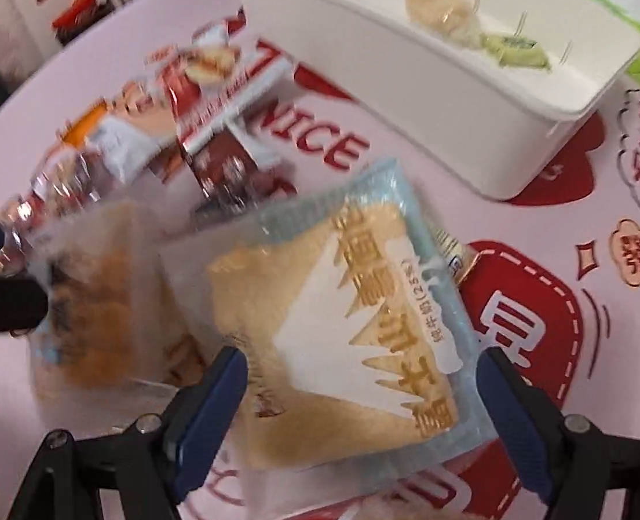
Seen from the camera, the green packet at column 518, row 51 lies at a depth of 24.6 centimeters.
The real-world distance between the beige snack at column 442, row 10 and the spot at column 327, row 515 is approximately 39.1 centimeters.
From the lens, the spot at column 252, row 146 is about 20.6 centimeters away.
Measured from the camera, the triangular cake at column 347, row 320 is 13.6 centimeters away.
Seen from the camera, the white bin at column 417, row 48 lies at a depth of 15.1 centimeters.
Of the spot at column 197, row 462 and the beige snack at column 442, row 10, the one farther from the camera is the beige snack at column 442, row 10.
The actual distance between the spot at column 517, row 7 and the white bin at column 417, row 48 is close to 24.2 centimeters.
